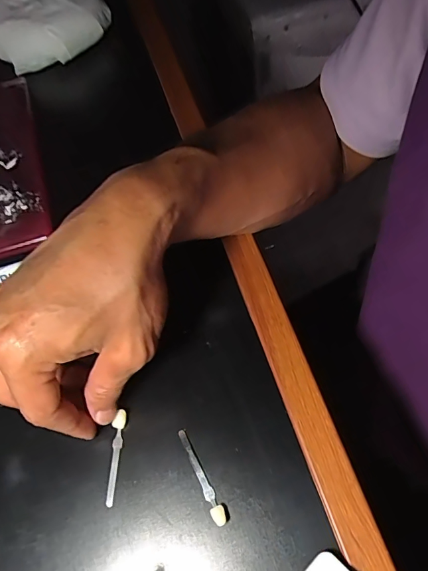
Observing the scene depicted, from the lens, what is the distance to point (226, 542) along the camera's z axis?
0.730ft

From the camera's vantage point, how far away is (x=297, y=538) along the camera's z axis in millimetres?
216

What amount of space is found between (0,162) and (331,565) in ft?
1.287

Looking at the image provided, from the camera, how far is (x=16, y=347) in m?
0.202

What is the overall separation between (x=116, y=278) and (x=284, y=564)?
0.178 metres

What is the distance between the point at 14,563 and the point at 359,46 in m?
0.398

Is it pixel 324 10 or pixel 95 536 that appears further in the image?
pixel 324 10

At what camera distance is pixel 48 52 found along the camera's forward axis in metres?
0.452

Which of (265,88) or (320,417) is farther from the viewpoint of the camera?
(265,88)

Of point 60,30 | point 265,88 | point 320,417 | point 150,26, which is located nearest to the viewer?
point 320,417

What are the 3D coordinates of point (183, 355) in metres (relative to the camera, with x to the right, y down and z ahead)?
(-0.020, 0.049, 0.285)

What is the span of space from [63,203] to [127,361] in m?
0.661

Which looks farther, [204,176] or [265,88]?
[265,88]

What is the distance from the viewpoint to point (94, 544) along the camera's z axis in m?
0.232

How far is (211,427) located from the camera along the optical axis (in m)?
0.260

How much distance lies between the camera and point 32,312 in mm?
203

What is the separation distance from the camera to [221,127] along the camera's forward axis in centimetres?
29.7

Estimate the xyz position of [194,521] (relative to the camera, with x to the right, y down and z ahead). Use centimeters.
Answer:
(-1.1, 13.8, 23.0)

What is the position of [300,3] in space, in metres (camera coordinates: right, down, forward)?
(0.191, -0.582, 0.952)

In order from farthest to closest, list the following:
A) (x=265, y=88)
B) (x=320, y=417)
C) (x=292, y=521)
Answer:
(x=265, y=88) → (x=320, y=417) → (x=292, y=521)

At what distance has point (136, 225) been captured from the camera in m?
0.219

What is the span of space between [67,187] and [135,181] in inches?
24.55

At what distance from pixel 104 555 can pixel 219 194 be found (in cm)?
22.0
